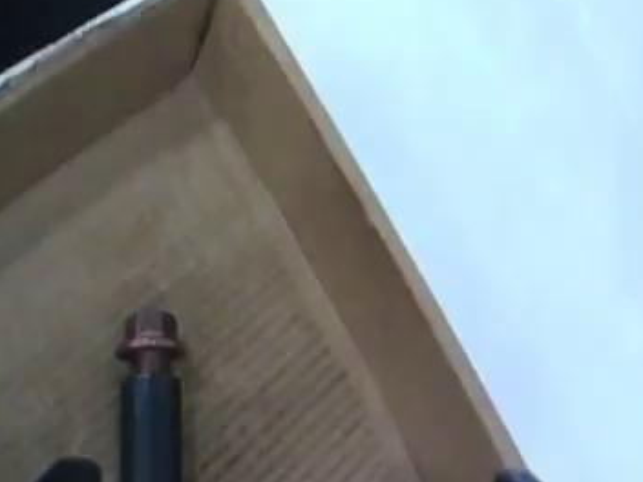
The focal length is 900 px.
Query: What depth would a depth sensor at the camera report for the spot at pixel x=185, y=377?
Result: Looking through the camera, the spot at pixel x=185, y=377 is about 9.3 inches away.
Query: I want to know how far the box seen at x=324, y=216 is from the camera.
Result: In this image, the depth of the box seen at x=324, y=216 is roughly 9.3 inches.
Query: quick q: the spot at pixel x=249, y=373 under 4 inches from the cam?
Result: nope
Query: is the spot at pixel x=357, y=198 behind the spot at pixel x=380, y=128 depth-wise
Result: nope
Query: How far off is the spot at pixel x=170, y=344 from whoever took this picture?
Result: The spot at pixel x=170, y=344 has a depth from the camera of 8.8 inches.
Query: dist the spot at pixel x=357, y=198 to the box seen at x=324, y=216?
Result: distance from the spot at pixel x=357, y=198 to the box seen at x=324, y=216 is roughly 0.7 inches
